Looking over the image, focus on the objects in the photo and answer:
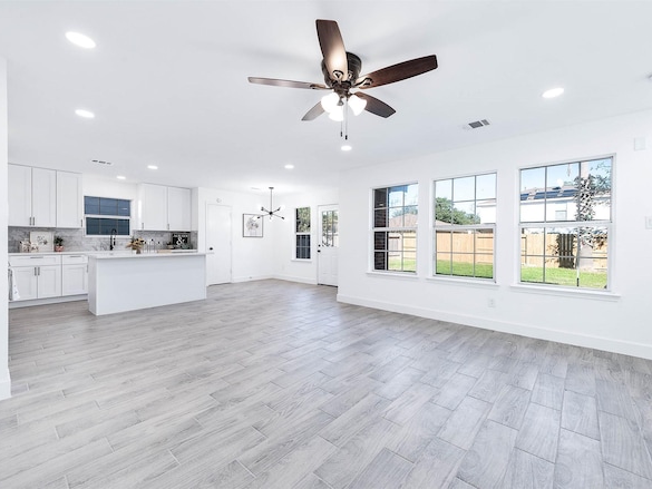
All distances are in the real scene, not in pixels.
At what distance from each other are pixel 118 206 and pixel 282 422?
24.2 feet

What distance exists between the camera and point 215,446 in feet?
5.97

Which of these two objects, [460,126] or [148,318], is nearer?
[460,126]

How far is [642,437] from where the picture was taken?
1.87 m

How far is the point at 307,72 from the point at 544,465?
314 centimetres

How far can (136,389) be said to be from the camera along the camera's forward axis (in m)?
2.50

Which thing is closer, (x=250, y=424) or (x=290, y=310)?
(x=250, y=424)

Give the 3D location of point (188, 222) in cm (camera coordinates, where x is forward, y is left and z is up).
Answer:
(805, 366, 60)

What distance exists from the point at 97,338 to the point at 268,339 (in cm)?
214

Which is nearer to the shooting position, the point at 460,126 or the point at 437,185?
the point at 460,126

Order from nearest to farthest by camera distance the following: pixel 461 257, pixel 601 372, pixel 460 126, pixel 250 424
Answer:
pixel 250 424
pixel 601 372
pixel 460 126
pixel 461 257

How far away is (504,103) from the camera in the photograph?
116 inches

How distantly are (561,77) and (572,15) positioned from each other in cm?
82

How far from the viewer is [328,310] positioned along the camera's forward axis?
17.3ft

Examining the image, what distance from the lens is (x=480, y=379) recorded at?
2.65 m

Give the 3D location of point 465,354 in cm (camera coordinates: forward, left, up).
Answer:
(321, -153, -121)

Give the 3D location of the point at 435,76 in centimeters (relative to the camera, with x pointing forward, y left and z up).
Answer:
(248, -92, 142)

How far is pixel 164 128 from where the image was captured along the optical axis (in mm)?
3749

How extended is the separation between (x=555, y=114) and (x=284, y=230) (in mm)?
7191

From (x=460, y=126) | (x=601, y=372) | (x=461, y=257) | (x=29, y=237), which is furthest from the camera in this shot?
(x=29, y=237)

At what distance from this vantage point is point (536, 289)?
3736 millimetres

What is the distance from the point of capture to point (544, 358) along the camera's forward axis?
312cm

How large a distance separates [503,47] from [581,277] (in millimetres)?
3002
